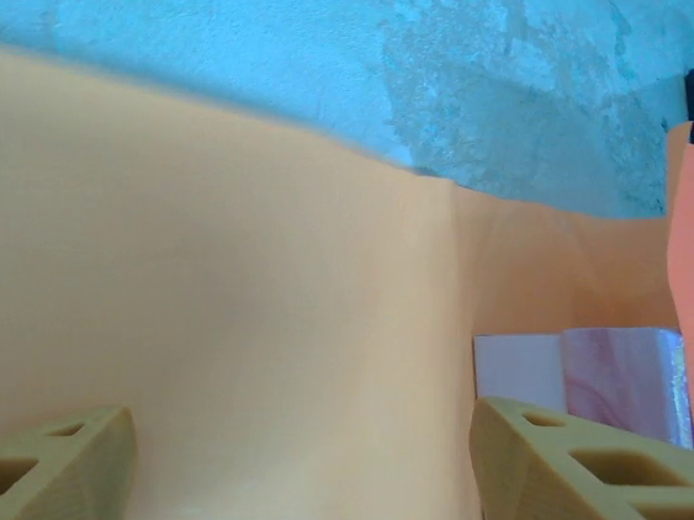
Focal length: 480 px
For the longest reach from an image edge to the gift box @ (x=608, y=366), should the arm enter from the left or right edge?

Left.

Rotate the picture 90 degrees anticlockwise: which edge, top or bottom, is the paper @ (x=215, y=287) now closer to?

Bottom.

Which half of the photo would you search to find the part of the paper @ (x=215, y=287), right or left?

Left.

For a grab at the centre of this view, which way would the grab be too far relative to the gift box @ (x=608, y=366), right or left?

Left.

